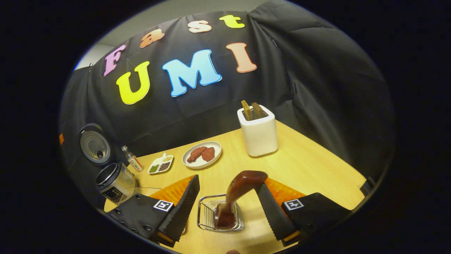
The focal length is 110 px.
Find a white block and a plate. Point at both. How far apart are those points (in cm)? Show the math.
White block: pixel (258, 131), depth ~ 35.5 cm
Plate: pixel (202, 155), depth ~ 51.4 cm
Gap across the image ~ 25.5 cm
Depth gap = 51.4 - 35.5 = 15.9 cm
Total distance = sqrt(gap across the image**2 + depth gap**2) = sqrt(25.5**2 + 15.9**2) = 30.1 cm
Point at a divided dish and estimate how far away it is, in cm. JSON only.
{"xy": [160, 164], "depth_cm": 52.8}
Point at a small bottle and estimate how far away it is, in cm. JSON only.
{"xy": [133, 163], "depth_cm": 46.8}
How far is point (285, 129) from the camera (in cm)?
52.4
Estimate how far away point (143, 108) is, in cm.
66.6
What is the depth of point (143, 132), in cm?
71.6
